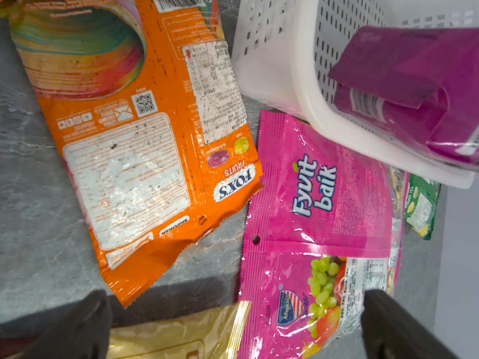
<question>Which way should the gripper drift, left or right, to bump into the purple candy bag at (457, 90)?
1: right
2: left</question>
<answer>1</answer>
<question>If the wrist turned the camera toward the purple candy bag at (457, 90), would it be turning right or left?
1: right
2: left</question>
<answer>1</answer>
